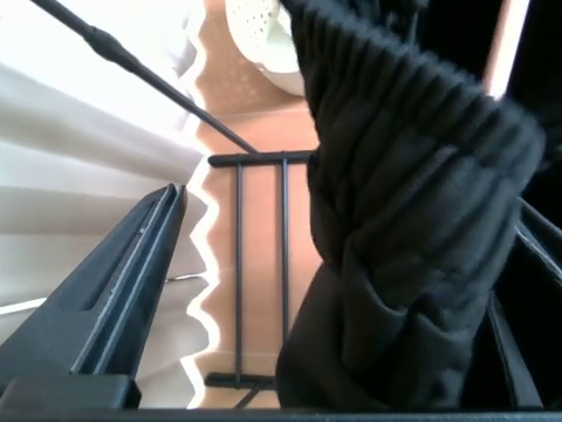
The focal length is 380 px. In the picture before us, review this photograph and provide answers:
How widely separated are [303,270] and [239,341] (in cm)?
34.9

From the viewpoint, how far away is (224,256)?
55.24 inches

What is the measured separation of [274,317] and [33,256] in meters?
0.792

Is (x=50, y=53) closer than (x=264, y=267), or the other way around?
(x=50, y=53)

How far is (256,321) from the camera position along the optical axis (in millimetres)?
1359

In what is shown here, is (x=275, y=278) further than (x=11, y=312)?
Yes

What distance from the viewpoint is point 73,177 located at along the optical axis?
859 millimetres

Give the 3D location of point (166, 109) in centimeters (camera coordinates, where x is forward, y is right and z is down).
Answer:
(122.3, -35.9, -32.0)

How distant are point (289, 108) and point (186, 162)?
0.409 metres

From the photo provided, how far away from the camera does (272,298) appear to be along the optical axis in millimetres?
1349

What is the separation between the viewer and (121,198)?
0.989 metres

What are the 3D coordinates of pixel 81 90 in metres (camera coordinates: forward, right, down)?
(0.840, -0.430, -0.259)

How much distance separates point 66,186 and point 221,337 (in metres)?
0.784

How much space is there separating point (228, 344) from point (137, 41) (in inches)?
39.91

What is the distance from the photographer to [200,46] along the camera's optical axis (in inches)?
57.88

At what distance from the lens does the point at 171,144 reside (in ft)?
3.946

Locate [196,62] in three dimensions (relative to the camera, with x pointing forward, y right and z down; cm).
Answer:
(145.7, -31.9, -55.9)

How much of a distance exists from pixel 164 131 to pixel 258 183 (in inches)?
15.07

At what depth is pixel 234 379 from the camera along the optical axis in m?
1.358

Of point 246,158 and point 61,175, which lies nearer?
point 61,175

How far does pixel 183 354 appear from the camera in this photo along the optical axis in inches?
45.90
